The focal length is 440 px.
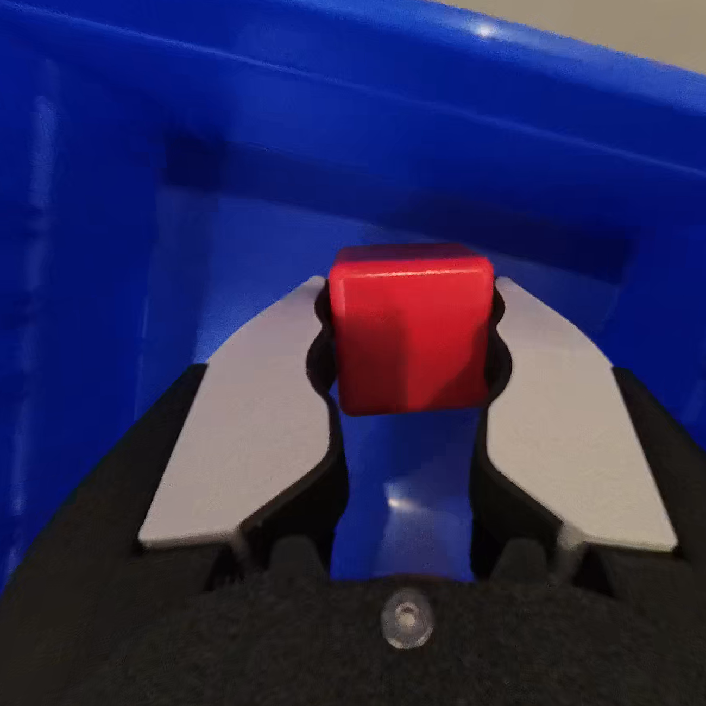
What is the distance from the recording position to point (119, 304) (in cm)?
16.8

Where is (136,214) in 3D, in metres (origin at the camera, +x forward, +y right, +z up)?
(0.162, -0.074, 0.050)

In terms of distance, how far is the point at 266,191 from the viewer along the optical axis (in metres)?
0.17

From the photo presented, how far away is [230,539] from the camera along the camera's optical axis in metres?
0.07

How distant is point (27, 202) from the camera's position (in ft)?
0.40

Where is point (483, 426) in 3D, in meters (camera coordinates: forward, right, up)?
(0.077, 0.024, -0.013)

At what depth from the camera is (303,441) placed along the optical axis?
7.8cm

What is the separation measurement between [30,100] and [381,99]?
8.8 cm

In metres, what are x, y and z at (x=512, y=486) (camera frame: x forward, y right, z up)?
(0.067, 0.025, -0.020)

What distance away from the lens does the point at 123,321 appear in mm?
172

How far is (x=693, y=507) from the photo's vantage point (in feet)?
0.20

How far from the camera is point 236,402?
0.09m

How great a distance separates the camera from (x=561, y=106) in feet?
0.24
